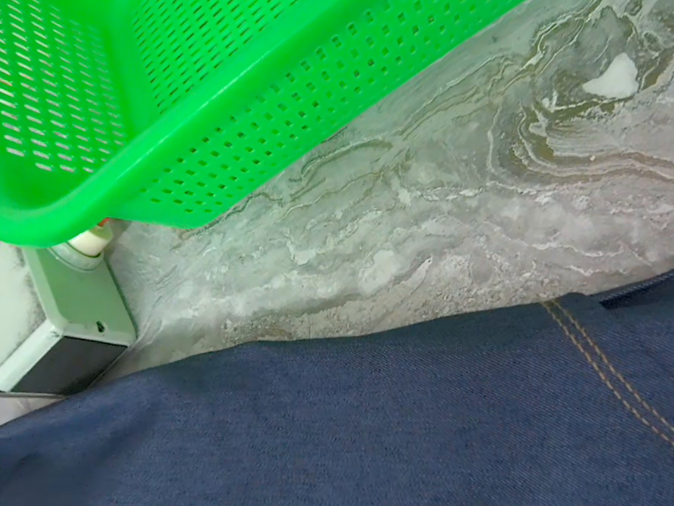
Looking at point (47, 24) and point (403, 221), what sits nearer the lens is point (403, 221).
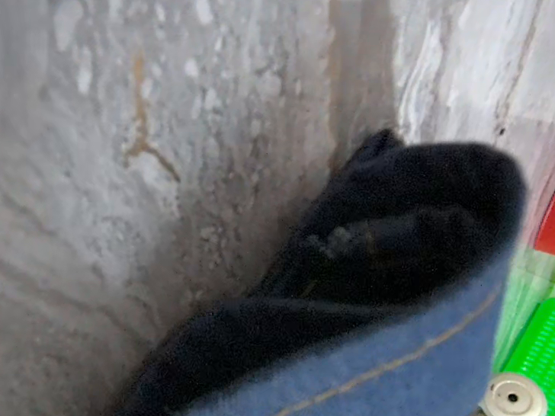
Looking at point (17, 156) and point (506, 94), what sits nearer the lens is point (17, 156).
